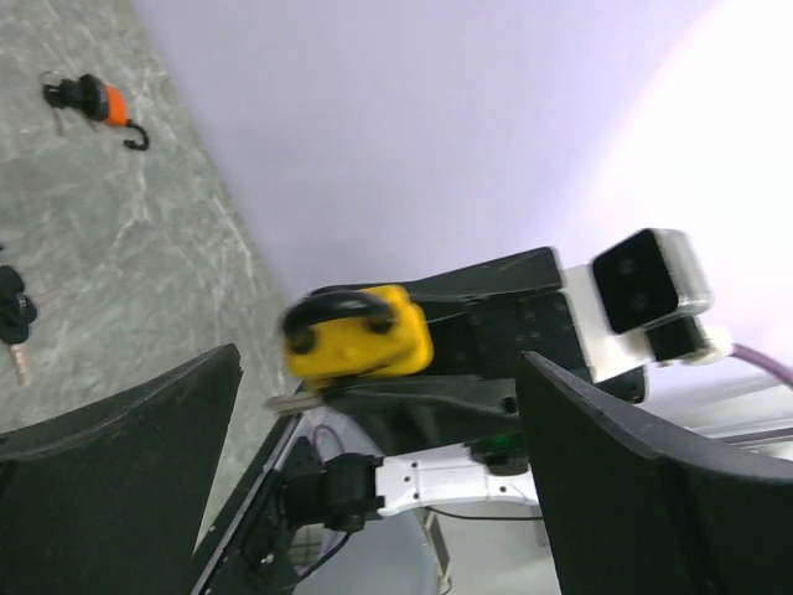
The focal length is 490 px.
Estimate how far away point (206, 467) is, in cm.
12.3
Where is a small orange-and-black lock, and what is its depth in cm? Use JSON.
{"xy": [103, 104], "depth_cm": 51.8}
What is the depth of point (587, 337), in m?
0.240
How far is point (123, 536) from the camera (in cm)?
8.7
